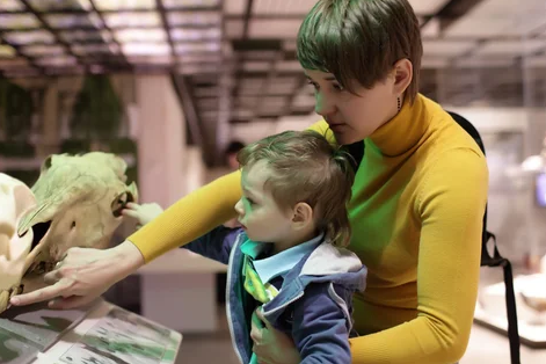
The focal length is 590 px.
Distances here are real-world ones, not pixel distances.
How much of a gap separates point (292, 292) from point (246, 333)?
206 mm

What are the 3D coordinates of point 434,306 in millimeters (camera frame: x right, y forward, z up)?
(273, 1011, -211)

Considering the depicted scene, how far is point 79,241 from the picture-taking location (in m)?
1.43

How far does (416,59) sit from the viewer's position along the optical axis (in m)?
1.13

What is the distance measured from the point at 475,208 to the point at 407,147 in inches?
8.9

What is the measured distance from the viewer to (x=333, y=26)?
105cm

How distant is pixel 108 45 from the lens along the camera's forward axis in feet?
12.7

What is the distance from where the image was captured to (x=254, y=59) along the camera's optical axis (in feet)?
12.8

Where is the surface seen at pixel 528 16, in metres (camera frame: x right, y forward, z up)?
(1.44, 3.45, 0.93)

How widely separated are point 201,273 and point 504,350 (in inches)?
85.4

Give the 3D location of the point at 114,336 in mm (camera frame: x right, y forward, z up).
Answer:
(-376, 1386, -367)

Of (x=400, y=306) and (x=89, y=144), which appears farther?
(x=89, y=144)

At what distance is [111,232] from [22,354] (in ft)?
1.86

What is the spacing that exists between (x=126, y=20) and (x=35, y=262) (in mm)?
2697

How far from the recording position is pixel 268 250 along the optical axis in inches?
44.2

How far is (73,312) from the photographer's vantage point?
4.62 feet

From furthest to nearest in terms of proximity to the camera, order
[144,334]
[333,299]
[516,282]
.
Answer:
[516,282] > [144,334] > [333,299]

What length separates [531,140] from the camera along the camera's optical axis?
3.44 metres

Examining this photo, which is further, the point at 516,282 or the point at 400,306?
the point at 516,282

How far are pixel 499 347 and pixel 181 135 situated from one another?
2907 millimetres

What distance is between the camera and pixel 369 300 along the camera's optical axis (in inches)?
51.1

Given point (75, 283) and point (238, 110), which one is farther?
point (238, 110)

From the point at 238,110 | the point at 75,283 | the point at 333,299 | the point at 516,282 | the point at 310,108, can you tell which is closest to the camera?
the point at 333,299
